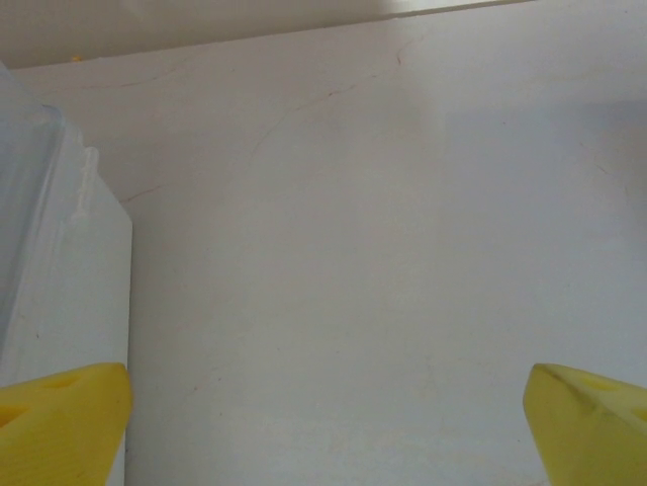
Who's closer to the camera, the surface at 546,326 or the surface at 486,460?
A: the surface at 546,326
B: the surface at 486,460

B

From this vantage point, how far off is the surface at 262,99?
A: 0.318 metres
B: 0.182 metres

A

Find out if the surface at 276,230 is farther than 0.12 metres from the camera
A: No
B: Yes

B

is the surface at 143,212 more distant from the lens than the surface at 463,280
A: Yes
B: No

A

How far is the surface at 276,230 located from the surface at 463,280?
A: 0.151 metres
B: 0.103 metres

B

